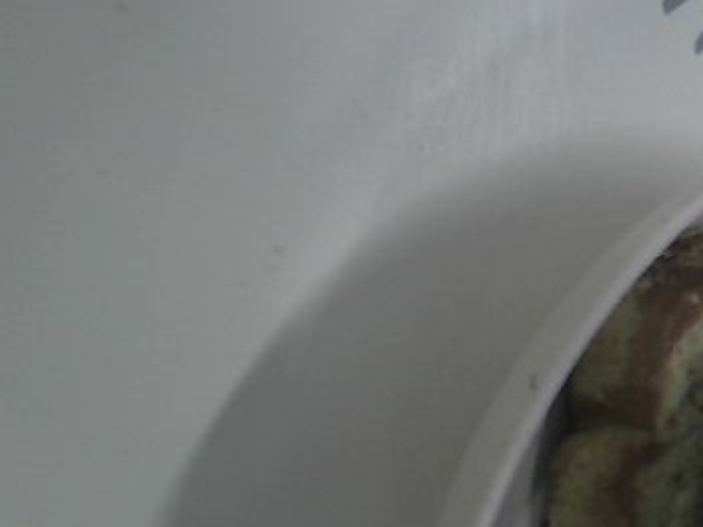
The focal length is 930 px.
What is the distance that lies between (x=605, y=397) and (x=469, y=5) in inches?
3.01

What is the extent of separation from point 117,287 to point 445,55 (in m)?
0.074

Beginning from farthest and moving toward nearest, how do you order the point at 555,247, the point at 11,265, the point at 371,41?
the point at 555,247, the point at 371,41, the point at 11,265

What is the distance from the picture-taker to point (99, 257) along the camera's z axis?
149mm

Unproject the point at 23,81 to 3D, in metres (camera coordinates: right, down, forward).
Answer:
(-0.051, -0.028, 0.143)

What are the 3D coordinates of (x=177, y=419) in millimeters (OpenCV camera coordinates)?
(-29, 26, 157)

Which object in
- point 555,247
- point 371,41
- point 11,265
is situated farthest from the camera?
point 555,247

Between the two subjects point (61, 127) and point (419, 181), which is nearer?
point (61, 127)

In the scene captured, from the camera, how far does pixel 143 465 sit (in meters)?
0.155

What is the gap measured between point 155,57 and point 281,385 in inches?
2.37

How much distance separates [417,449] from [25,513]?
0.071m

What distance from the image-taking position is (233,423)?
0.528 feet

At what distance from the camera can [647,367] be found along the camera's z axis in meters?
0.153

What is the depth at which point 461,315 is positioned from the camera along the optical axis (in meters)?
0.180

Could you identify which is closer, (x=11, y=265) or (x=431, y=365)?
(x=11, y=265)

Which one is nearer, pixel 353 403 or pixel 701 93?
pixel 353 403

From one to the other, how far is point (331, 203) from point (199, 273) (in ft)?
0.089

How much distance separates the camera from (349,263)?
0.169m

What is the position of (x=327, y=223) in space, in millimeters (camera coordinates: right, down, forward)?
(-4, -7, 166)

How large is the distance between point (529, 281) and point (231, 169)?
6.6 cm

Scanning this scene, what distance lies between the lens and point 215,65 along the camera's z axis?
15.6 centimetres

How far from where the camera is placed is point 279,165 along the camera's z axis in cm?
16.2

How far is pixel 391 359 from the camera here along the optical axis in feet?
0.571
